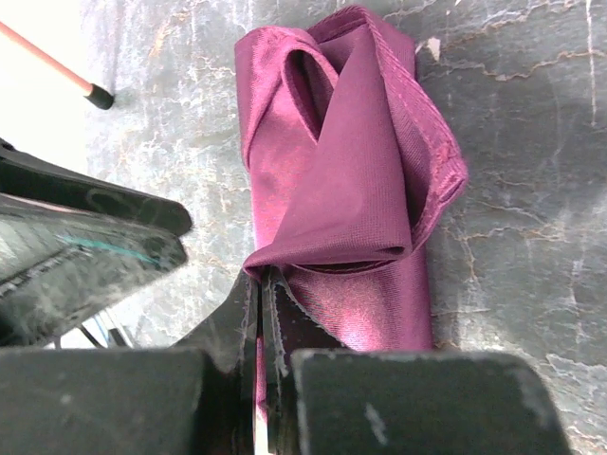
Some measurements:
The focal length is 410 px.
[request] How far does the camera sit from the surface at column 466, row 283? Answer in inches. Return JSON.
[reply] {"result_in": 6}
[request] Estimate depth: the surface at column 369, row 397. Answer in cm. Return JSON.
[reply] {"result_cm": 3}
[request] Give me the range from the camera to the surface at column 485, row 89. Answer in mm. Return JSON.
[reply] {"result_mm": 132}
